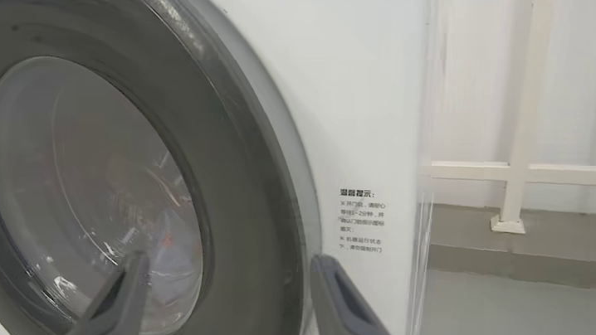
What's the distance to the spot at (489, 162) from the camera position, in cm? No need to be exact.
100
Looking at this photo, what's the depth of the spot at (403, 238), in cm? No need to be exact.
28
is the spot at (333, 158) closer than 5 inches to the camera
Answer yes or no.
no
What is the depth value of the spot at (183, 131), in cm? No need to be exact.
26
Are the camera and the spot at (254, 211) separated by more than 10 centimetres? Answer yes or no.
yes
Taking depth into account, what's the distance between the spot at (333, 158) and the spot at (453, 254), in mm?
812
